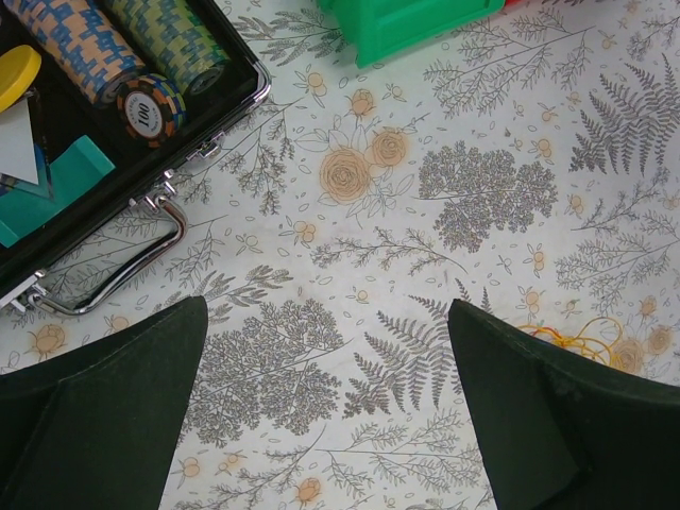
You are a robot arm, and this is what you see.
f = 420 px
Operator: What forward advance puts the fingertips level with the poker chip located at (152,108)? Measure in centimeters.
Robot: 14.4
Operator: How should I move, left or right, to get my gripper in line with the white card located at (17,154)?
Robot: left
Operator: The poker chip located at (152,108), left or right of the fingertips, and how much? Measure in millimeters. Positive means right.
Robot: -106
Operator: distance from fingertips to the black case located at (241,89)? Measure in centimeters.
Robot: 16.8
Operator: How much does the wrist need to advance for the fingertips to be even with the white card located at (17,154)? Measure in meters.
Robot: 0.115
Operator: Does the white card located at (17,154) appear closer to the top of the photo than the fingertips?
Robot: yes
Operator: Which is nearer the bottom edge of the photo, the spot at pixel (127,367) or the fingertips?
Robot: the spot at pixel (127,367)
